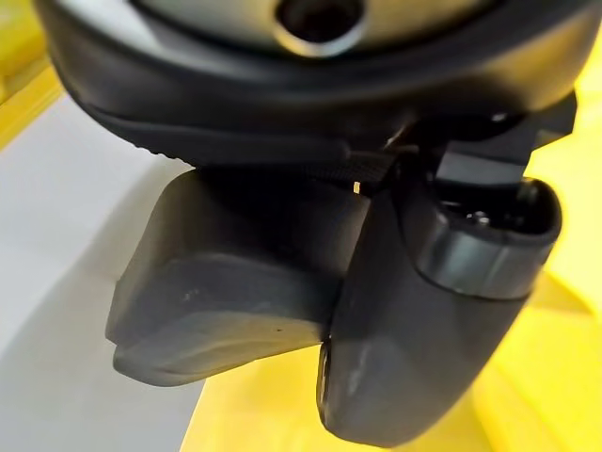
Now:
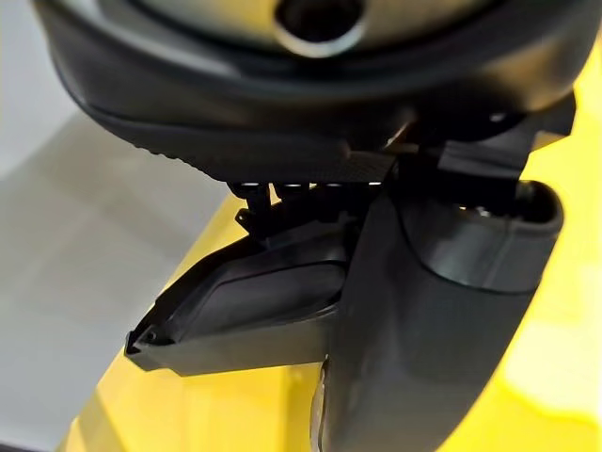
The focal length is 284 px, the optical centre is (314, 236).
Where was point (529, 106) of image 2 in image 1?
on the gripper
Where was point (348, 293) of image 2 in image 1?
on the gripper
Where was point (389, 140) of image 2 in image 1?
on the gripper
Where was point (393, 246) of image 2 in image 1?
on the gripper
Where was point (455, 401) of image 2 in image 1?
on the gripper
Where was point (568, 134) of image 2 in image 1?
on the gripper
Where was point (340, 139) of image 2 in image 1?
on the gripper
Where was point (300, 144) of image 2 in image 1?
on the gripper
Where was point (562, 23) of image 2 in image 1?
on the gripper
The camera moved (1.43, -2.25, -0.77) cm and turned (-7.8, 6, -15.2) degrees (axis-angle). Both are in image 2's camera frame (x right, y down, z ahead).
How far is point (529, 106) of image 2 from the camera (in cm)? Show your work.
Same point in image 1: it moves with the camera, so can't triangulate
Depth ≈ 5.2 cm
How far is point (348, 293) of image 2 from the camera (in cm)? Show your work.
Same point in image 1: it moves with the camera, so can't triangulate
Depth ≈ 8.1 cm
